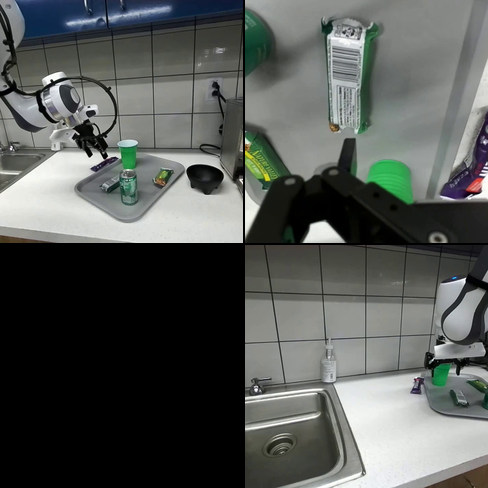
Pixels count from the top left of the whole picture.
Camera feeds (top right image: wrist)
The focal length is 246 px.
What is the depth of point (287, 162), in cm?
36.4
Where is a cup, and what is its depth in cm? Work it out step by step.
Position in the image: (394, 179)
Edges: (371, 166), (412, 187)
Size in pixels = √((412 - 371)² + (187 - 166)²) = 46 px
True size ≈ 5.9 cm
Depth = focal length · true size / size in pixels = 246 · 5.9 / 46 = 31.6 cm
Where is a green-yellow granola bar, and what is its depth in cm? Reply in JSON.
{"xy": [257, 156], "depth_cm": 32.4}
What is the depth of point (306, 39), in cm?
23.8
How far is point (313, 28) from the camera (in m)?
0.231
